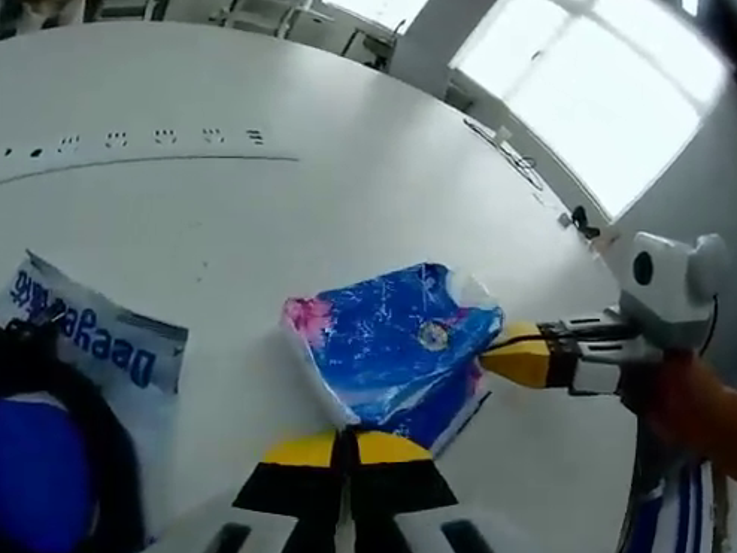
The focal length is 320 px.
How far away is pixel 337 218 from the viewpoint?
0.24 meters

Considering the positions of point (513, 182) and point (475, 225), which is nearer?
point (475, 225)

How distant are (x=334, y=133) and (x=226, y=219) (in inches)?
8.55

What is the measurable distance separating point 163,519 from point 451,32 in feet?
9.78

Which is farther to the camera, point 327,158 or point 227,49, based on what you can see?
point 227,49

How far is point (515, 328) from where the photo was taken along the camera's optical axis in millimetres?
205

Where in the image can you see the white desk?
(233, 222)

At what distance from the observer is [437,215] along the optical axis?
1.128ft

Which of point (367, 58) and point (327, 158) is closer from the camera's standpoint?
point (327, 158)

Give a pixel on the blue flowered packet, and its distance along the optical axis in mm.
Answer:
(400, 343), 148 mm

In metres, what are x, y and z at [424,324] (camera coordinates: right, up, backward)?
(0.030, -0.025, -0.162)

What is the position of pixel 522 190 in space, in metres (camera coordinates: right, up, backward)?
(0.445, 0.250, -0.800)

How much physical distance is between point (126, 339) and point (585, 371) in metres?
0.24

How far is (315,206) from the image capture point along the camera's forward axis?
23.5 cm

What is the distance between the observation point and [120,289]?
117mm

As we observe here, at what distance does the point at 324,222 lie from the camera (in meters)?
0.23

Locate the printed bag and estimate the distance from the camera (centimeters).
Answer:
[99, 333], 8.4 centimeters

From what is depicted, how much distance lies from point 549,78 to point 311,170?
2.35m

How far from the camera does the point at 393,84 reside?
818mm

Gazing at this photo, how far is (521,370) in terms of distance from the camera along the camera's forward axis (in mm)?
179

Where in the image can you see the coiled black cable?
(9, 458)
